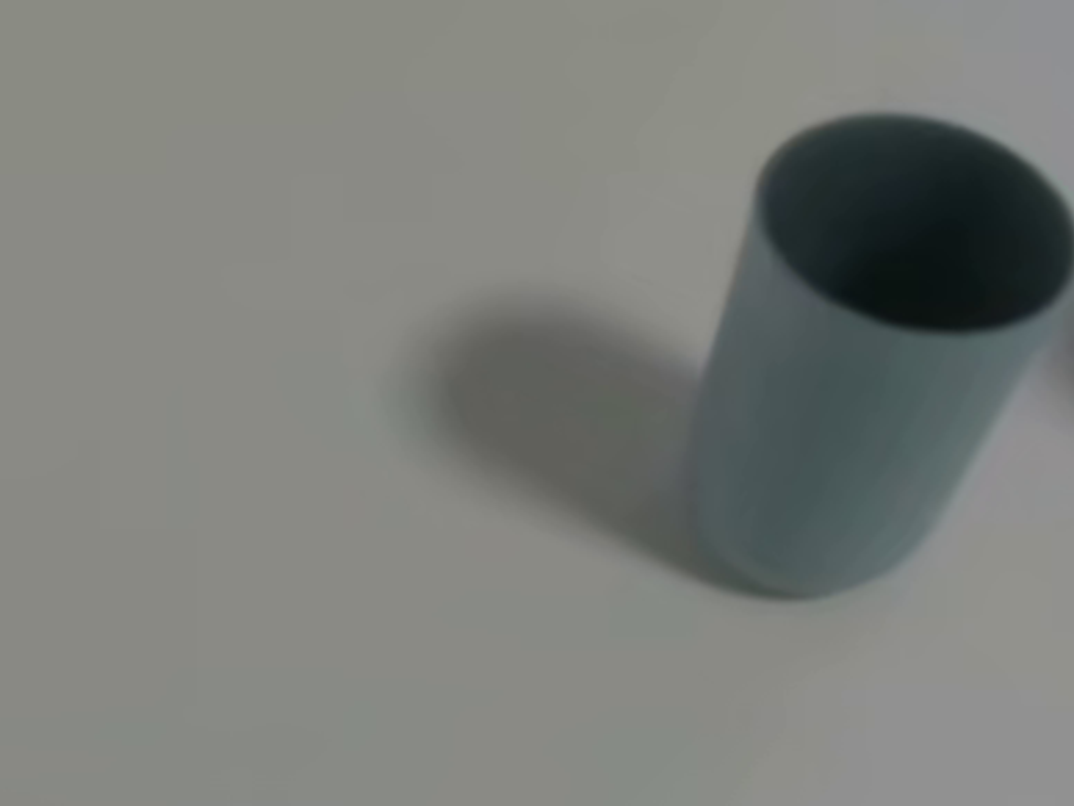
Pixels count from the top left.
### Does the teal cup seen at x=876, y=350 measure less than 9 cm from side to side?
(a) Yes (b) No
(a)

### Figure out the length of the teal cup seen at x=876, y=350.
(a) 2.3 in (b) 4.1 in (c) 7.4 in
(b)

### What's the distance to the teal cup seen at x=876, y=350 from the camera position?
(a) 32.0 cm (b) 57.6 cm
(a)

